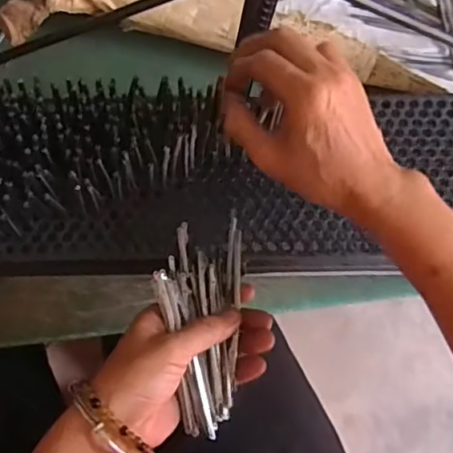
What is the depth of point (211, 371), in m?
0.368
